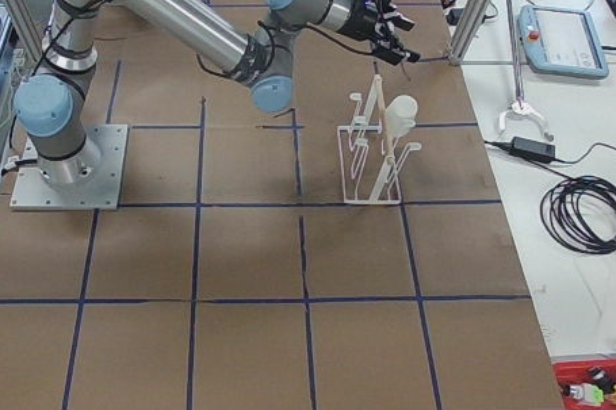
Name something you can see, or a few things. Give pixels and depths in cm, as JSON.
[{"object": "blue teach pendant", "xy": [550, 39], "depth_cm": 151.9}, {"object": "black power adapter", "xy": [531, 148], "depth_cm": 132.8}, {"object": "coiled black cable", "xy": [561, 214], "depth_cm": 124.1}]
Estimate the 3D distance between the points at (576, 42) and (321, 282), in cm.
117.1
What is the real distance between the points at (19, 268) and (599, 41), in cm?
175.9
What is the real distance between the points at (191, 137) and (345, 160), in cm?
39.5
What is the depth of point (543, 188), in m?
1.289
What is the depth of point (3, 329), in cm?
103.3
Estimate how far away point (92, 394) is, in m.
0.971
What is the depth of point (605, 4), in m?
1.636
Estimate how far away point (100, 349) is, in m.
1.013
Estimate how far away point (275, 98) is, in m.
0.913
